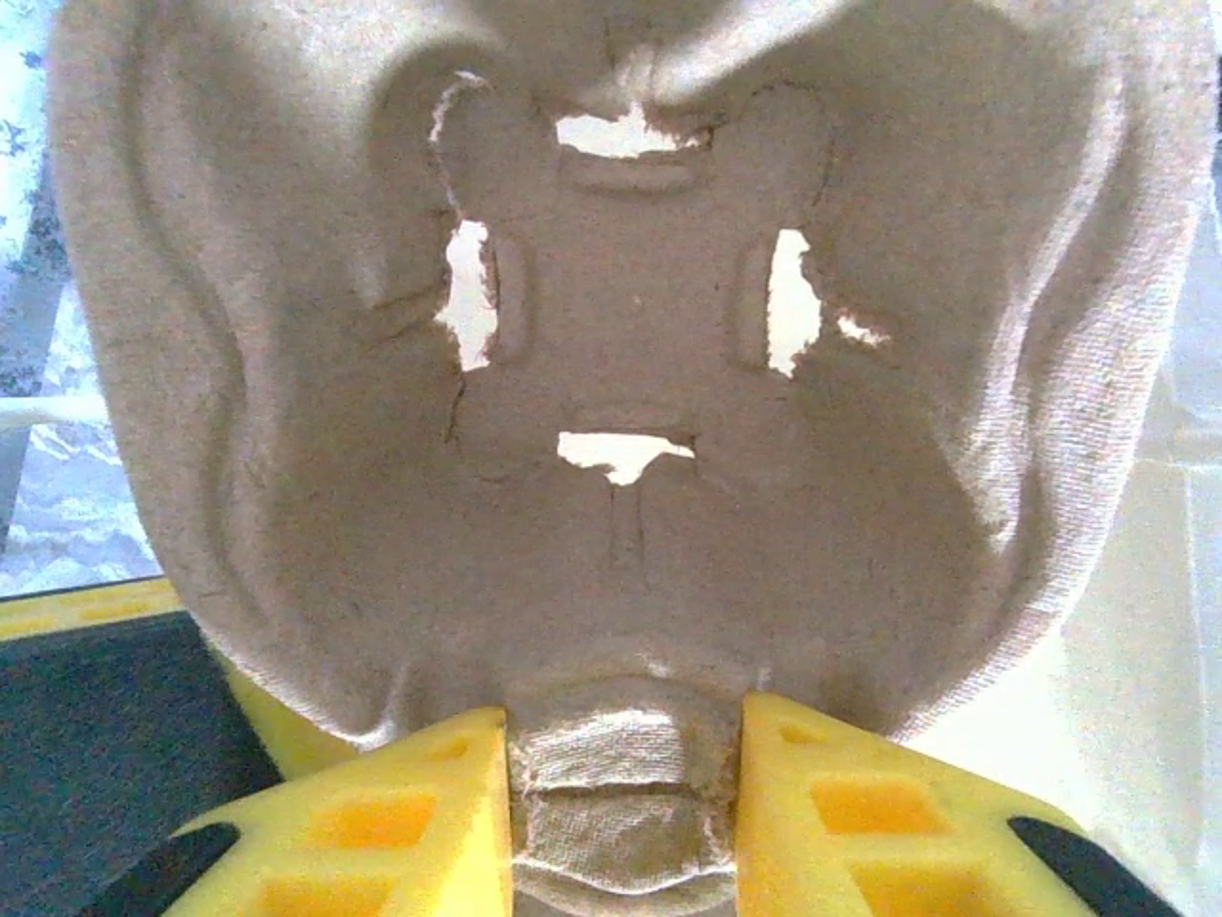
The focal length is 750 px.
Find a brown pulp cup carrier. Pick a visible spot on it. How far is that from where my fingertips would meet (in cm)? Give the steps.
Where the fingertips would meet: pixel (622, 741), depth ≈ 9.3 cm
Brown pulp cup carrier: pixel (611, 346), depth ≈ 10.9 cm
Ahead = object depth − fingertip depth = 10.9 − 9.3 = 1.6 cm
Right of the fingertips ≈ -0.1 cm
Down from the fingertips ≈ -5.2 cm
Total distance = √(ahead² + right² + down²) = √(1.6² + (-0.1)² + (-5.2)²) = 5.4 cm
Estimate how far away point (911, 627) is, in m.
0.088
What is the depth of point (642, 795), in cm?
8.5
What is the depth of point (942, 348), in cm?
8.2
